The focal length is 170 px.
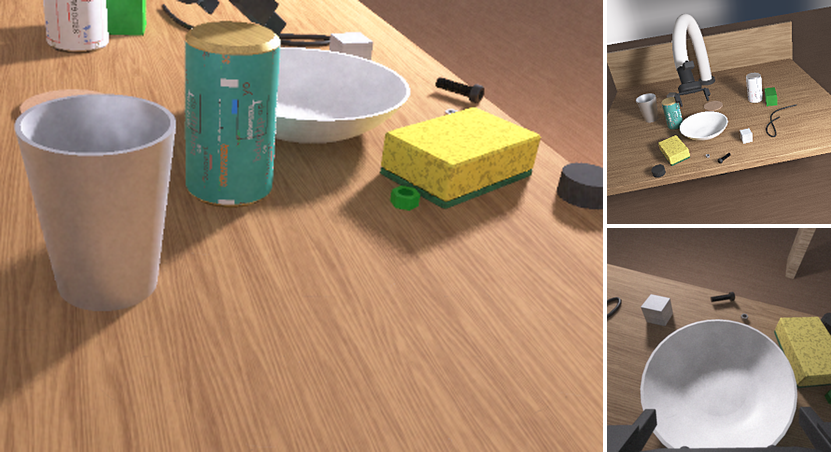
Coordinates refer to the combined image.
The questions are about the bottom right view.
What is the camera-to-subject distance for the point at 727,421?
0.214 meters

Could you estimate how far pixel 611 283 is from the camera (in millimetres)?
378

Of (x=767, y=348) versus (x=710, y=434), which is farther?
(x=767, y=348)

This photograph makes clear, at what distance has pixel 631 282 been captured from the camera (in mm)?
384

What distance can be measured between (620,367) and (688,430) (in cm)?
14.0

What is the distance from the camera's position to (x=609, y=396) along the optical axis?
230mm

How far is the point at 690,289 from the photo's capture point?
0.384 metres

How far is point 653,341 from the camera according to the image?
288mm

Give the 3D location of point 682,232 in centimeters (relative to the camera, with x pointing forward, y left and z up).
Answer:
(211.9, 45.1, 131.4)

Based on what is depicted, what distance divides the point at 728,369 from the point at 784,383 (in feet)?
0.267

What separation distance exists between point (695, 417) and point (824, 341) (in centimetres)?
22.2

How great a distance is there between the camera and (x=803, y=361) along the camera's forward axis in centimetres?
23.6

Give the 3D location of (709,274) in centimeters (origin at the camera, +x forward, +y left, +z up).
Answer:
(158.2, 9.1, 60.1)

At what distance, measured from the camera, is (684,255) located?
177.1 centimetres

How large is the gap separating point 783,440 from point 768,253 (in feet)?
6.952
